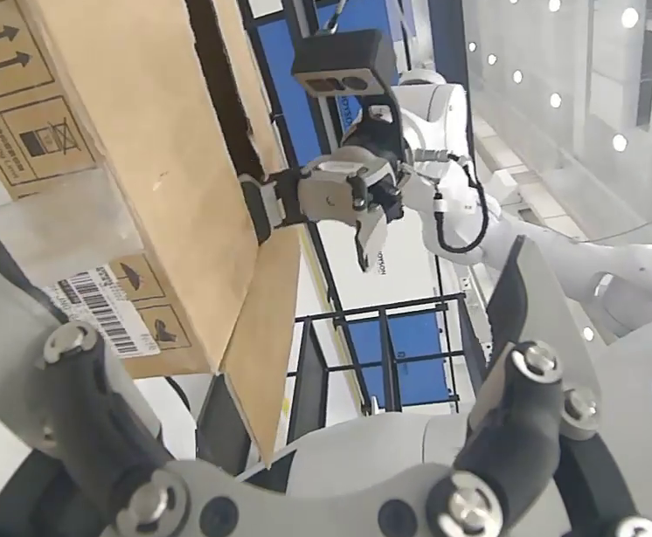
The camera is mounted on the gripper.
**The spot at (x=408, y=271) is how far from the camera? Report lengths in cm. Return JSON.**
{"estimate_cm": 355.1}

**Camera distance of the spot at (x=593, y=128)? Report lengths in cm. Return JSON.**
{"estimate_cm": 562.6}

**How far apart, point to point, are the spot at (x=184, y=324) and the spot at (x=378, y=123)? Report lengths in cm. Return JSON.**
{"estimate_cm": 23.0}

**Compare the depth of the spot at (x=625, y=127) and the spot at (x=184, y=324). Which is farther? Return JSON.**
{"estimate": "spot at (x=625, y=127)"}

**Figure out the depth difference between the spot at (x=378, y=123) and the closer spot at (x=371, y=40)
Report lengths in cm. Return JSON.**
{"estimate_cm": 9.4}

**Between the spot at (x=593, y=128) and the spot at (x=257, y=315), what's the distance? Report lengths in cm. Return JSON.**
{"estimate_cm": 677.9}

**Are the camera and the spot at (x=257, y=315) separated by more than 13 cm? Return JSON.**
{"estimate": true}

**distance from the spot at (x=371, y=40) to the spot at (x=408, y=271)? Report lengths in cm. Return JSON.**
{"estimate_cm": 336.6}

